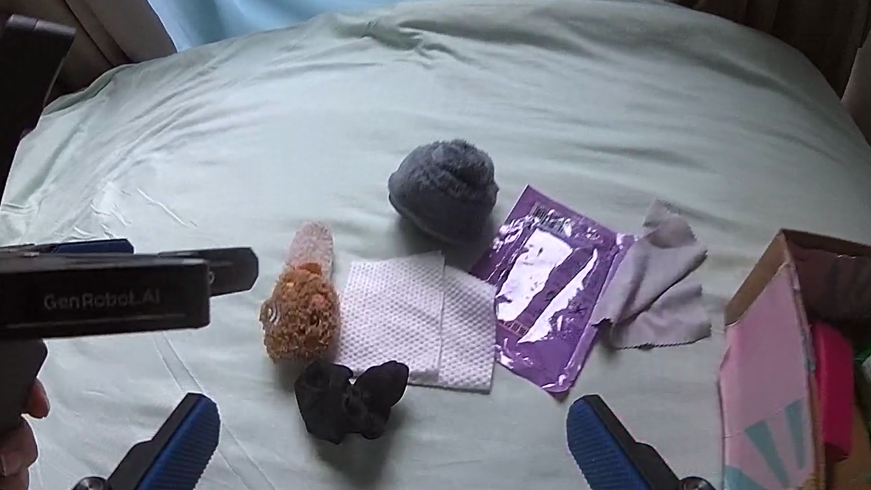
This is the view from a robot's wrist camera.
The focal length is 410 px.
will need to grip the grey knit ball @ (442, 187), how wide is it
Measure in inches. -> around 3.0 in
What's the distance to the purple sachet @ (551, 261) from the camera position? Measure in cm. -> around 30.6 cm
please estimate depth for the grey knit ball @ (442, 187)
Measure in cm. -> around 28.8 cm
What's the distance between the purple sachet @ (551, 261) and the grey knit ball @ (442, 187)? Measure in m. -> around 0.104 m
